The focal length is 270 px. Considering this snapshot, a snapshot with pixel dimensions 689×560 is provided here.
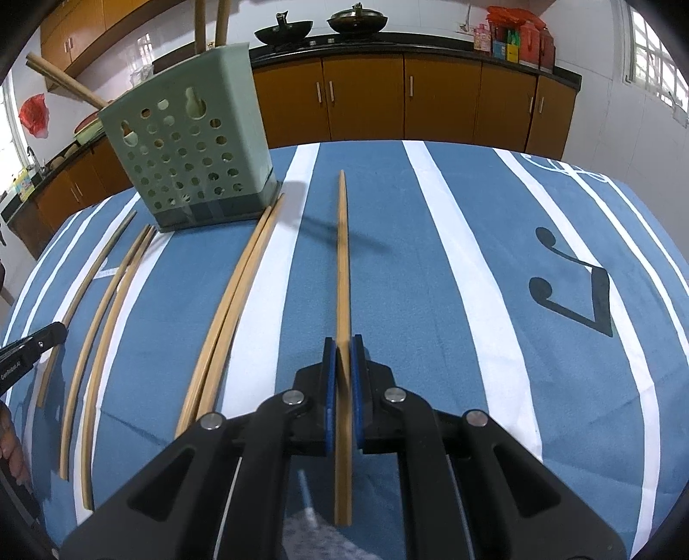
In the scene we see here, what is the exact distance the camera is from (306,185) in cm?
23.8

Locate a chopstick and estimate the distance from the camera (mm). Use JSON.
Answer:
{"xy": [342, 259], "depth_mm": 167}

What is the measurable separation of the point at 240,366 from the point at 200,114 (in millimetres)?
165

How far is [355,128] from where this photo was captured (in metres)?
1.168

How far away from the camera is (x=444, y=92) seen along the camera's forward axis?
99.6 cm

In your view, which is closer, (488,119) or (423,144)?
(423,144)

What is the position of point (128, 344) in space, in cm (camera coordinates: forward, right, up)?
(13.9, -15.3, -4.5)

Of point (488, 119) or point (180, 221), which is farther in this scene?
point (488, 119)

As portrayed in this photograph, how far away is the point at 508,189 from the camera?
8.75 inches

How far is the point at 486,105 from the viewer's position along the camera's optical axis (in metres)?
1.020

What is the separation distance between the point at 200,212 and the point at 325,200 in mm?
112

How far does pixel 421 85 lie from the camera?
3.215 feet

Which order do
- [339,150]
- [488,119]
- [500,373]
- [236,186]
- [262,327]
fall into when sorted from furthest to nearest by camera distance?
[488,119], [339,150], [236,186], [262,327], [500,373]

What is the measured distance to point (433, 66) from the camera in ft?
2.938

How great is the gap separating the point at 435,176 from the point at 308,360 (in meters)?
0.210

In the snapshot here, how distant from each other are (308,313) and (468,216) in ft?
0.487

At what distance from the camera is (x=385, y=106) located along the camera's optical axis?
3.529 feet

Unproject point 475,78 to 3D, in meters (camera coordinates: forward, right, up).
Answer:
(0.910, 0.661, 1.018)
